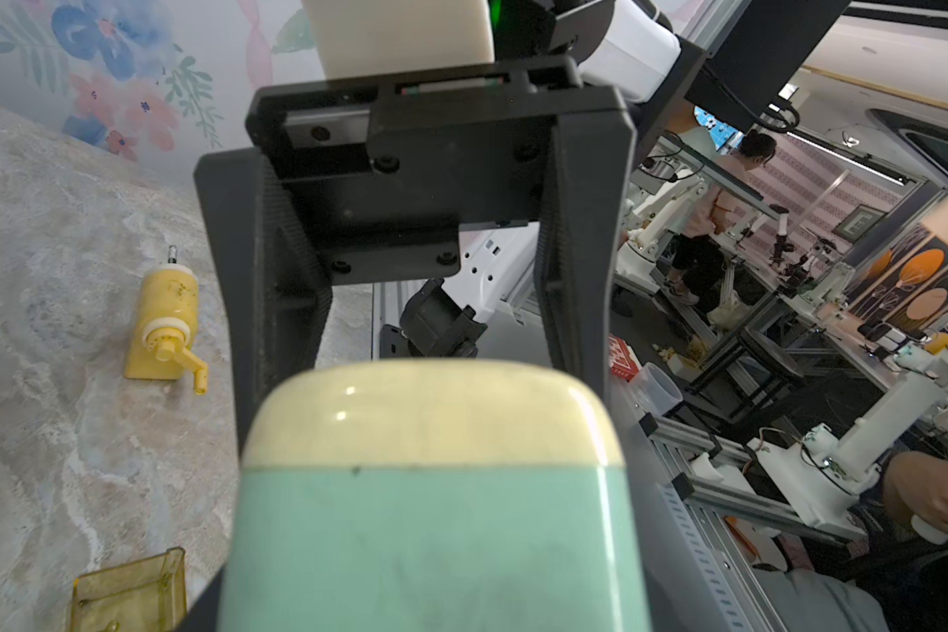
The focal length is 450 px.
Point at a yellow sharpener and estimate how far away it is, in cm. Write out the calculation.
Location: (160, 357)
Opposite edges: (165, 379), (187, 268)
Span in pixels = sqrt((187 - 165)**2 + (379 - 268)**2) = 113 px
Physical span ~ 9.7 cm
Depth = focal length * physical span / span in pixels = 450 * 9.7 / 113 = 38.6 cm
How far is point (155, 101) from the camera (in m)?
0.643
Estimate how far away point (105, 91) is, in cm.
63.2
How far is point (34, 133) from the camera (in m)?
0.575
